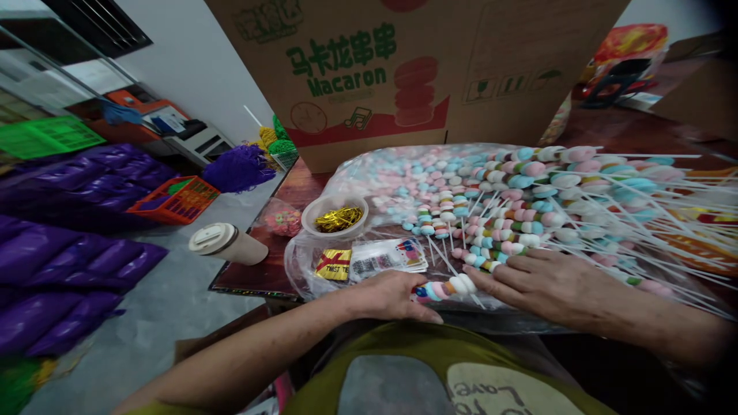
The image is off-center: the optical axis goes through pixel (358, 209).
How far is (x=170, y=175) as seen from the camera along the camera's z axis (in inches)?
77.41

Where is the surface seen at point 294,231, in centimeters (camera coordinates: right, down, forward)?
(-16.6, 7.5, 47.2)

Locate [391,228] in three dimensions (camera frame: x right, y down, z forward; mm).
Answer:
(81, 60, 438)

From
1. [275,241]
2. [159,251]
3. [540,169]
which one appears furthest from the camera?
[159,251]

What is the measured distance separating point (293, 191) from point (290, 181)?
7.2cm

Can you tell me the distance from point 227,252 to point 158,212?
2.059 metres

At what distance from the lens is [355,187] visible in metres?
0.524

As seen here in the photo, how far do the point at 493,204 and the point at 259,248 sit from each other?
516 mm

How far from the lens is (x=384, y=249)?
0.392 metres

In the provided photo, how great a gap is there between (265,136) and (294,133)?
1570 mm

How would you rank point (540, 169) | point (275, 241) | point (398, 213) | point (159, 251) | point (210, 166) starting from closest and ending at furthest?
point (540, 169) → point (398, 213) → point (275, 241) → point (159, 251) → point (210, 166)

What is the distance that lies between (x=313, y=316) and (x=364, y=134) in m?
0.566

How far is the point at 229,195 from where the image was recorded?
1.988 m

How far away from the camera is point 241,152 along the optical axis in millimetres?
1876

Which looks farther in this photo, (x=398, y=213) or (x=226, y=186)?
(x=226, y=186)

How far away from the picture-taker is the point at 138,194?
179.6cm

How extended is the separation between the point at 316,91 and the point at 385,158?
271 mm

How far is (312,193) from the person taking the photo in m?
0.601

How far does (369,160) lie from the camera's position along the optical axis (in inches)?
19.88

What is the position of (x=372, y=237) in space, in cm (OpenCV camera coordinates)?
(3.3, 8.7, 43.0)

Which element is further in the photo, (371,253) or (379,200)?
(379,200)

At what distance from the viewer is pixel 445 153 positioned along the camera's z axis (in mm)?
456

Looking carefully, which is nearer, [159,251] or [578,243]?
[578,243]
